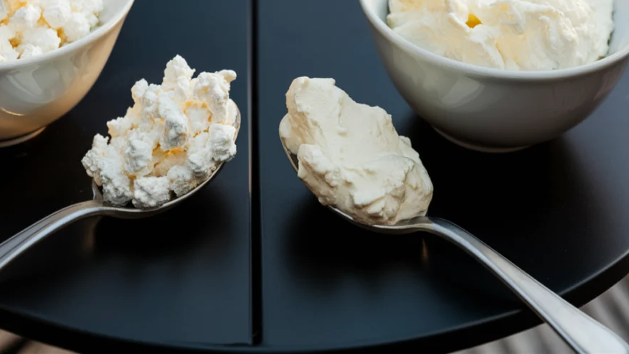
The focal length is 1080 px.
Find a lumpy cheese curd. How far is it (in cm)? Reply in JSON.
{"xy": [166, 138], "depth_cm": 39.8}
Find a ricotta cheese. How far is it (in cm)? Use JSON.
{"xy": [501, 6], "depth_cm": 42.3}
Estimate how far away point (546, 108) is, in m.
0.415
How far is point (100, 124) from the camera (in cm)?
46.7
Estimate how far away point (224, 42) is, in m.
0.520
